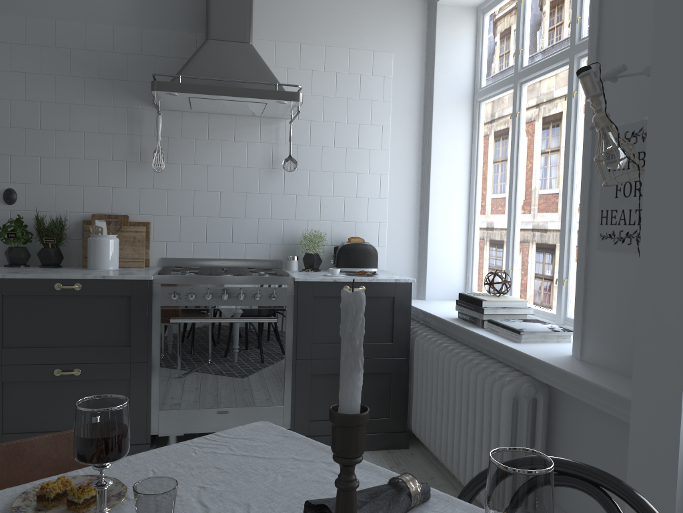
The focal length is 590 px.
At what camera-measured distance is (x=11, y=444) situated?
1386mm

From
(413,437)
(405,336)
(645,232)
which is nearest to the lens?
(645,232)

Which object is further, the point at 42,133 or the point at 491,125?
the point at 491,125

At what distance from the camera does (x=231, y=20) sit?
3.52 metres

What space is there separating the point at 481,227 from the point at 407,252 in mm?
532

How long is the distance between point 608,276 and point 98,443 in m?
1.92

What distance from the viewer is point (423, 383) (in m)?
3.40

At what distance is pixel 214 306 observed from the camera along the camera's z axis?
331cm

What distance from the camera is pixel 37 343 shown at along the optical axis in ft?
10.2

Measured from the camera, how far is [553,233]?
3.20 metres

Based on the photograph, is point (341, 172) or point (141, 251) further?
point (341, 172)

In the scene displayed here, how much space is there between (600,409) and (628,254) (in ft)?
1.82

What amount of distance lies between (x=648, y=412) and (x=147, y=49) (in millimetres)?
3409

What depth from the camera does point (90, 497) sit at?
3.34 ft

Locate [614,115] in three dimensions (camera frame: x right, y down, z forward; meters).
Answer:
(1.02, -0.52, 2.20)

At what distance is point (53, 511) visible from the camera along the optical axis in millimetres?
1005

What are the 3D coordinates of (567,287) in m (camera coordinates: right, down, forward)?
(1.16, 0.16, 3.03)

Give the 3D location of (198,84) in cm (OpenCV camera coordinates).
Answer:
(-79, -95, 326)

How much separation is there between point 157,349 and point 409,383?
1.50 metres

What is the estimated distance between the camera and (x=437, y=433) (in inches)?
125

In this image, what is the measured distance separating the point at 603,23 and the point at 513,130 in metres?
1.30

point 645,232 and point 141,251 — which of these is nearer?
point 645,232

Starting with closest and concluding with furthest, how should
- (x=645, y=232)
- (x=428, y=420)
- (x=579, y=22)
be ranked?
(x=645, y=232) → (x=579, y=22) → (x=428, y=420)
